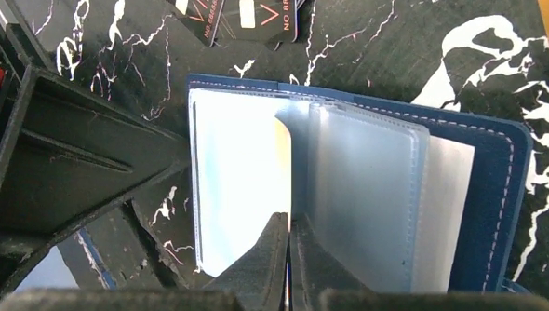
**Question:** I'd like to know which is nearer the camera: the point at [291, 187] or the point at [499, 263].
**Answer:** The point at [499, 263]

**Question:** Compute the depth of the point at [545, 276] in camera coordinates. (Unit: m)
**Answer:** 0.116 m

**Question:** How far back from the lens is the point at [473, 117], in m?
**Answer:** 0.115 m

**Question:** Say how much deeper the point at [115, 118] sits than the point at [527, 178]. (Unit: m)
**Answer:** 0.064 m

